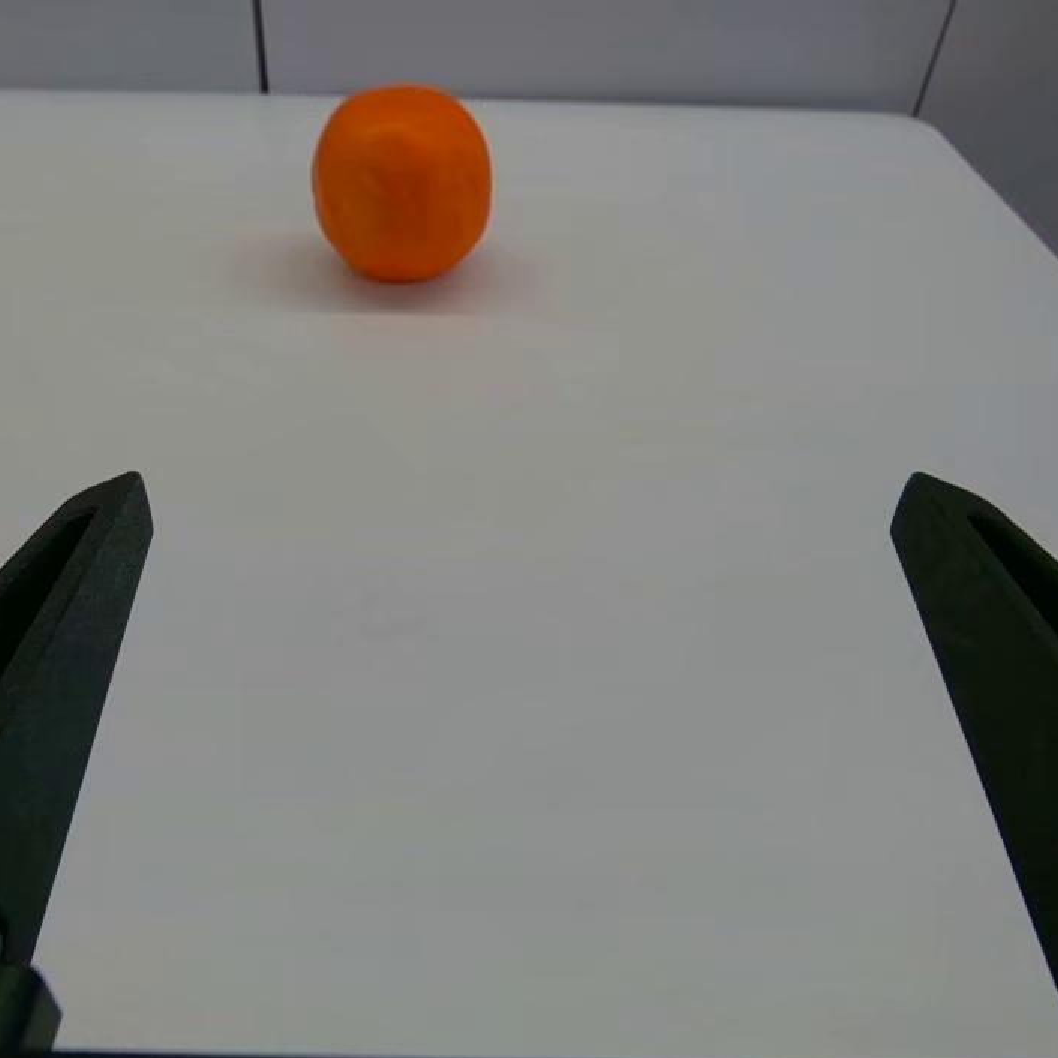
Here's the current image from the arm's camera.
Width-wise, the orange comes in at 71 mm.
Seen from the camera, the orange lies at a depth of 366 mm.
